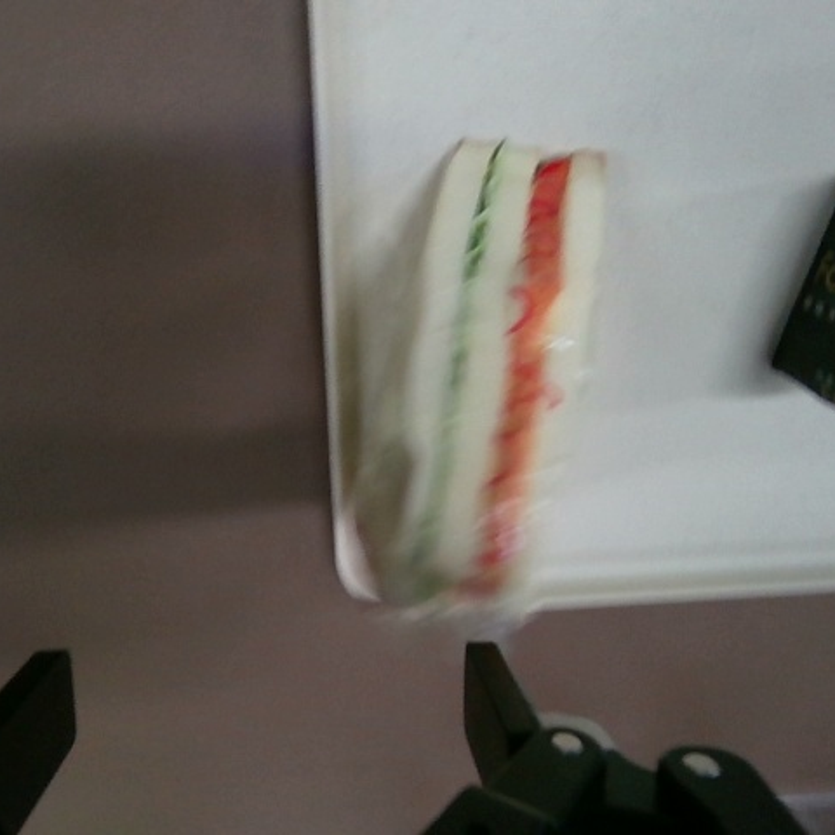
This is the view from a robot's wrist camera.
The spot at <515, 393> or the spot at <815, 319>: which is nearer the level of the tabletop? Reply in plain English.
The spot at <815, 319> is lower.

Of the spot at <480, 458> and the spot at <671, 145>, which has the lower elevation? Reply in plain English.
It's the spot at <671, 145>.

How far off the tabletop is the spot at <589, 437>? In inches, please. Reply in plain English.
Its height is 0.0 in.

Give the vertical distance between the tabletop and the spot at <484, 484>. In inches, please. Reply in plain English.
Its height is 3.2 in.

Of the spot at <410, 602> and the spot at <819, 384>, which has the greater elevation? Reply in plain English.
The spot at <410, 602> is higher.

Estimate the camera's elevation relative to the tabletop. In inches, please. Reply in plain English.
The camera is at 9.4 in.

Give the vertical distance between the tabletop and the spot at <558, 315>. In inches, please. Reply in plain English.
It's 2.3 in up.

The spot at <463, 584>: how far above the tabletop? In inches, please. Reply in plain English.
Its height is 3.6 in.

